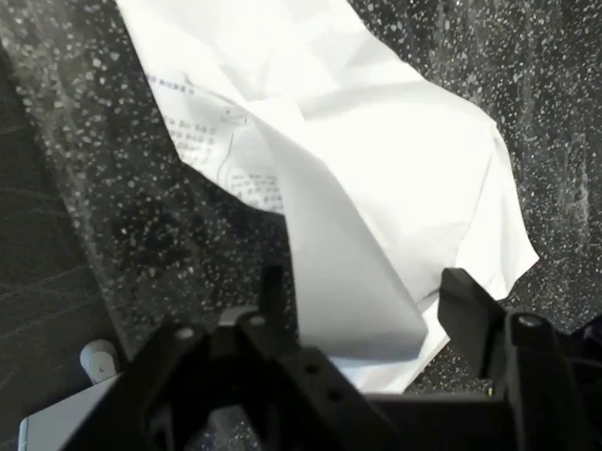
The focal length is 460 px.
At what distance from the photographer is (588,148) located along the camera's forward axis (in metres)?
0.299

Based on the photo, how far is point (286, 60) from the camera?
0.174 meters

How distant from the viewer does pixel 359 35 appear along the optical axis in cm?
18.6

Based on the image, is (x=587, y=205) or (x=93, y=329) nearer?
(x=587, y=205)

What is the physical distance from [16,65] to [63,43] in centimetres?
1.6

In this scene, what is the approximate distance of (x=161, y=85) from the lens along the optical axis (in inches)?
6.41

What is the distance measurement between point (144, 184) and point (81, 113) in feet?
0.108

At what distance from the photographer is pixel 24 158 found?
857 millimetres

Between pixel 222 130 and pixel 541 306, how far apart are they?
0.255 meters

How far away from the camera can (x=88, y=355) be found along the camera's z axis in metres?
0.976

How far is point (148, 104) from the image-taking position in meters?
0.168

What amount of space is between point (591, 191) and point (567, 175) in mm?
30

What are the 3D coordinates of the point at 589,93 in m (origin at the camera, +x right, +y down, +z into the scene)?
(0.174, -0.080, 0.287)

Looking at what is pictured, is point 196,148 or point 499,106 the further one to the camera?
point 499,106

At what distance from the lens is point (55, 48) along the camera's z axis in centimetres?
15.0

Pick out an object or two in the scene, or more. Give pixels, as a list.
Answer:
- crumpled white paper [379, 156]

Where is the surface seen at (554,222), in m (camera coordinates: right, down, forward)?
(0.160, -0.002, 0.300)

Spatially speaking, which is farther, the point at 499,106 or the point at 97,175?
the point at 499,106
